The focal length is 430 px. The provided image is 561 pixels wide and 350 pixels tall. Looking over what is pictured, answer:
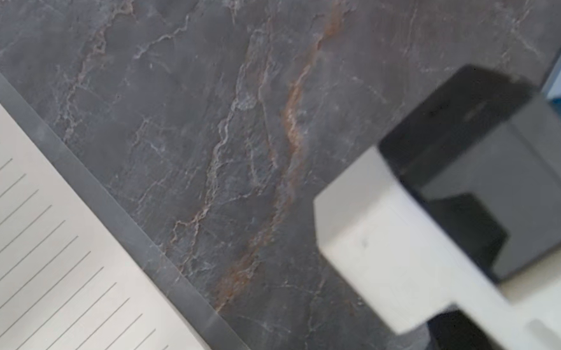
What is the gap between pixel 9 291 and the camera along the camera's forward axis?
0.492 ft

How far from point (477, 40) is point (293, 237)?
0.16 meters

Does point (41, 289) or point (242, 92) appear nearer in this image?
point (41, 289)

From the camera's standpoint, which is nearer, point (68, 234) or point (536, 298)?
point (536, 298)

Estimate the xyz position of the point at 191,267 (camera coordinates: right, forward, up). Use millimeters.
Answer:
(-40, 186, -39)

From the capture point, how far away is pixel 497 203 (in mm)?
82

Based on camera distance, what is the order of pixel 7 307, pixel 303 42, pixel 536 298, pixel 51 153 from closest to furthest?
pixel 536 298 → pixel 7 307 → pixel 51 153 → pixel 303 42

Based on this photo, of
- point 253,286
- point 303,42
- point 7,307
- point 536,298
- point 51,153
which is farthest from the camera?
point 303,42

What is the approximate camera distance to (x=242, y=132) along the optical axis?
211 mm

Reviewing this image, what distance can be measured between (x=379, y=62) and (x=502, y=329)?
0.608ft

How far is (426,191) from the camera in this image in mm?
82

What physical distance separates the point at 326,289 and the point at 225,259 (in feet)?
0.17

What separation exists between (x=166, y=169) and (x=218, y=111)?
38 mm

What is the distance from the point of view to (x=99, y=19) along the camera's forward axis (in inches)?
7.59

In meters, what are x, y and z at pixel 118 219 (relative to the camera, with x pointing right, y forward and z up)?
(-0.071, 0.177, -0.018)

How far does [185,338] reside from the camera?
177mm

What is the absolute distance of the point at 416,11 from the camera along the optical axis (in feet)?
0.89

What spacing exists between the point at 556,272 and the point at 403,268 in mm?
24

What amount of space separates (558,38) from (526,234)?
0.27 metres

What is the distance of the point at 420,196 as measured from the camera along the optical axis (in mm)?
82

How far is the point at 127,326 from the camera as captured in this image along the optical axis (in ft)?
0.55

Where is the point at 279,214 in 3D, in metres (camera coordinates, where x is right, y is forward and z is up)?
(-0.002, 0.210, -0.018)

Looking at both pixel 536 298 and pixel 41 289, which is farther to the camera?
pixel 41 289
